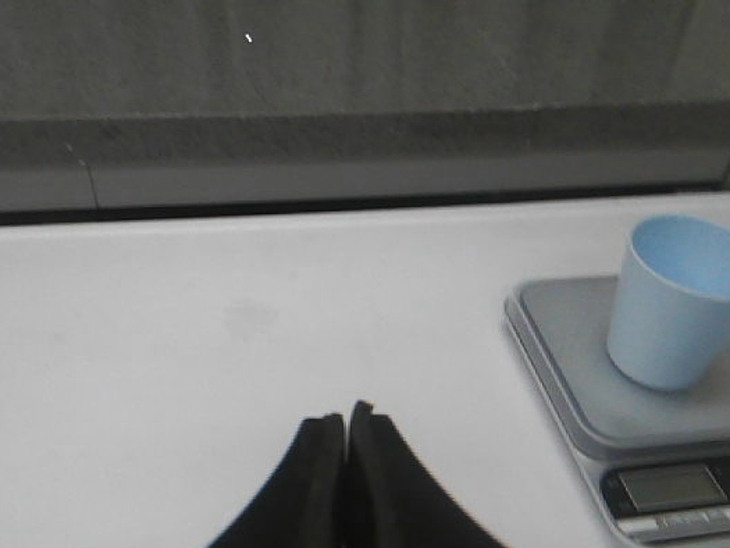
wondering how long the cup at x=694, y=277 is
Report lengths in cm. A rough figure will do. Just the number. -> 10
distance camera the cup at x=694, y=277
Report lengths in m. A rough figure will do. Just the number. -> 0.42
